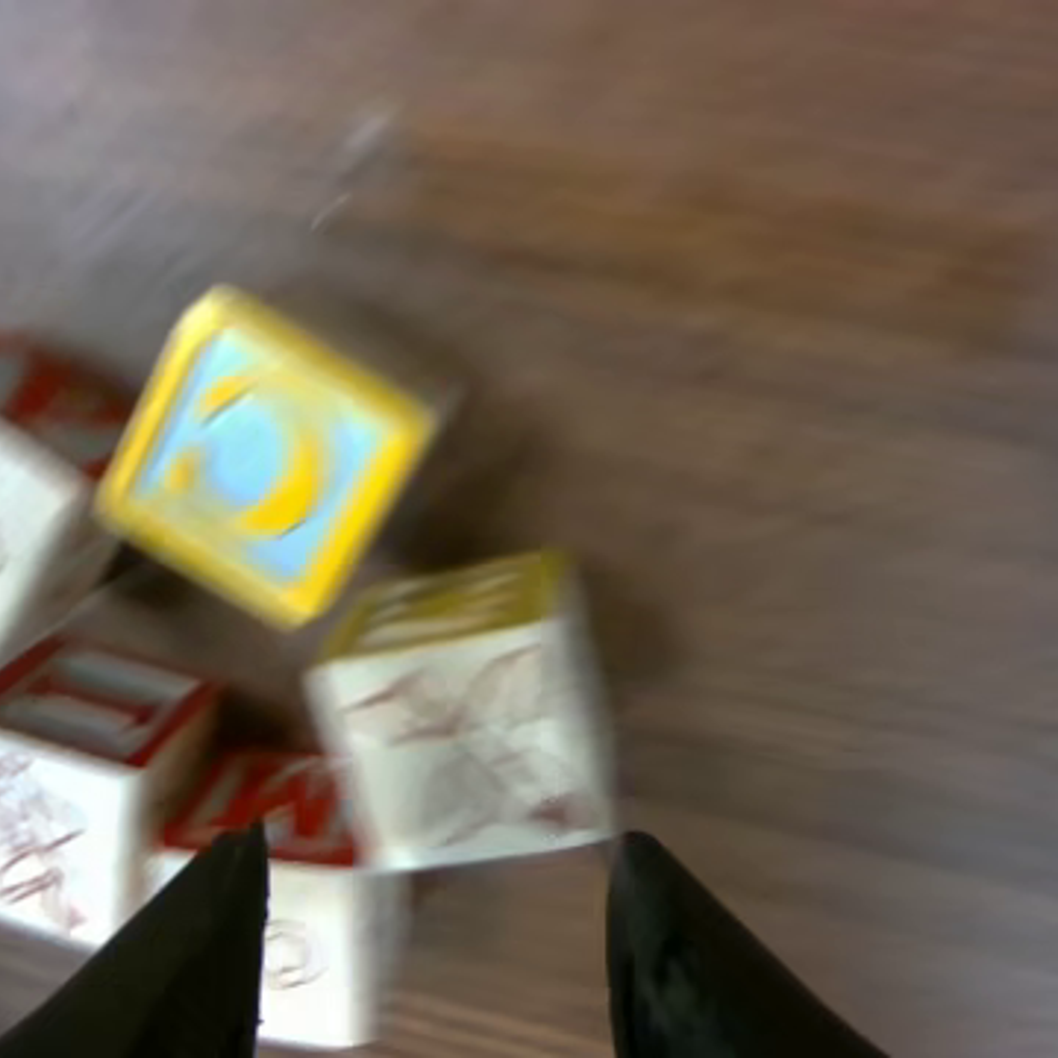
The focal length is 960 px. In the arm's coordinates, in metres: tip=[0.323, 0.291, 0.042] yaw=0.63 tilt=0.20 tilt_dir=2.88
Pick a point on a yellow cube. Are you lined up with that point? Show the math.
Yellow cube: at (274, 445)
Going straight down, the gripper lands at: (457, 774)
Error right in the picture ~ -0.021 m
Error up in the picture ~ 0.039 m
Picture right, in the arm's axes = (cos(yaw), sin(yaw)) = (cos(0.63), sin(0.63)) = (0.808, 0.589)
Picture up, in the arm's axes = (-sin(yaw), cos(yaw)) = (-0.589, 0.808)
Move = error right * picture right + error up * picture up = -0.021 * (0.808, 0.589) + 0.039 * (-0.589, 0.808) = (-0.040, 0.019) m
Goal = tip + move = (0.323, 0.291) + (-0.040, 0.019) = (0.283, 0.310) m
Length of the move = sqrt((-0.040)**2 + 0.019**2) = 0.044 m
Lined up (within 0.02 m)? 0.044 >= 0.02, so no
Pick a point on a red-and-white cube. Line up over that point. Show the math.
Red-and-white cube: at (339, 900)
Going straight down, the gripper lands at: (457, 774)
Error right in the picture ~ -0.015 m
Error up in the picture ~ -0.021 m
Picture right, in the arm's axes = (cos(yaw), sin(yaw)) = (cos(0.63), sin(0.63)) = (0.808, 0.589)
Picture up, in the arm's axes = (-sin(yaw), cos(yaw)) = (-0.589, 0.808)
Move = error right * picture right + error up * picture up = -0.015 * (0.808, 0.589) + (-0.021) * (-0.589, 0.808) = (0.000, -0.026) m
Goal = tip + move = (0.323, 0.291) + (0.000, -0.026) = (0.323, 0.265) m
Length of the move = sqrt(0.000**2 + (-0.026)**2) = 0.026 m
Already lined up (within 0.02 m)? 0.026 >= 0.02, so no
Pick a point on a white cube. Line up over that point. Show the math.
White cube: at (72, 739)
Going straight down, the gripper lands at: (457, 774)
Error right in the picture ~ -0.053 m
Error up in the picture ~ -0.003 m
Picture right, in the arm's axes = (cos(yaw), sin(yaw)) = (cos(0.63), sin(0.63)) = (0.808, 0.589)
Picture up, in the arm's axes = (-sin(yaw), cos(yaw)) = (-0.589, 0.808)
Move = error right * picture right + error up * picture up = -0.053 * (0.808, 0.589) + (-0.003) * (-0.589, 0.808) = (-0.041, -0.034) m
Goal = tip + move = (0.323, 0.291) + (-0.041, -0.034) = (0.282, 0.257) m
Length of the move = sqrt((-0.041)**2 + (-0.034)**2) = 0.053 m
Already lined up (within 0.02 m)? 0.053 >= 0.02, so no
